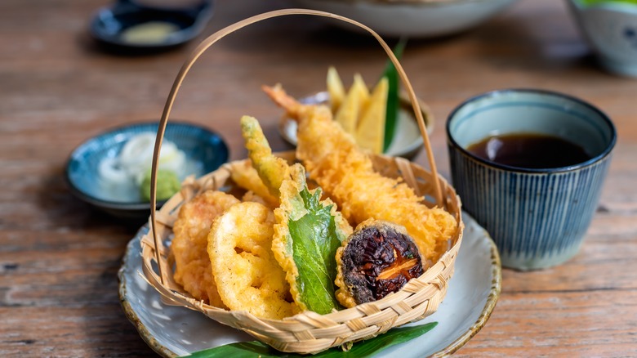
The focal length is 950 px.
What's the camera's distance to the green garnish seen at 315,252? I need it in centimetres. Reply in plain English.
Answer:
It's roughly 42.8 centimeters from the lens.
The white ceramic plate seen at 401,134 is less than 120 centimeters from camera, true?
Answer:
Yes
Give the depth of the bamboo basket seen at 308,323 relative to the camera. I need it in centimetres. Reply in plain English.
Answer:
Its depth is about 39.8 centimeters.
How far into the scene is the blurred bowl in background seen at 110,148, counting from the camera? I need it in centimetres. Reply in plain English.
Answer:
It's about 60.2 centimeters away.
